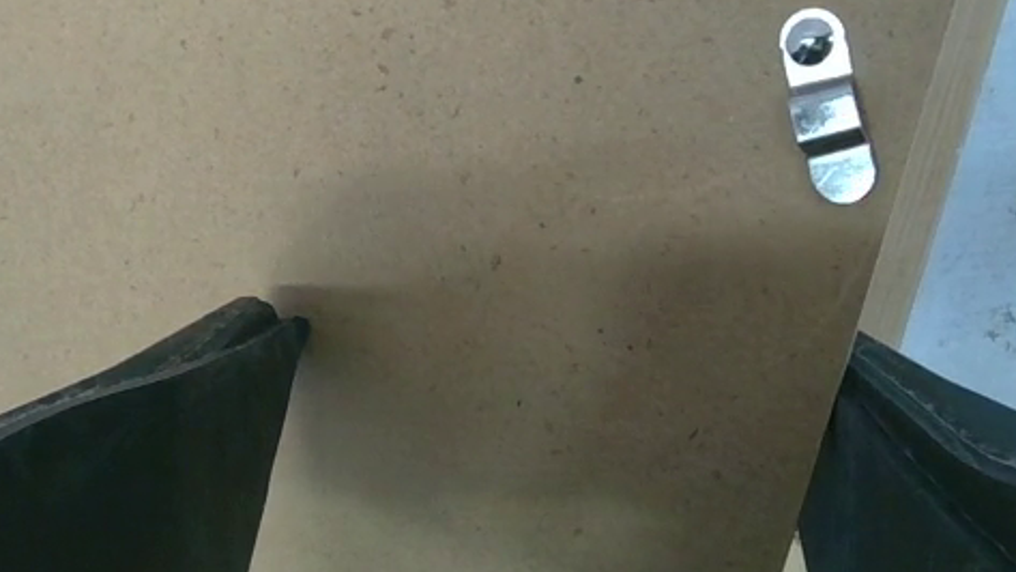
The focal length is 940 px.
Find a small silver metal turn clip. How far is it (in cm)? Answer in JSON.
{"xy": [819, 54], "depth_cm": 10.6}
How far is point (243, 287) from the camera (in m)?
0.14
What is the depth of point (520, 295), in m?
0.13
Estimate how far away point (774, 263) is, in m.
0.11
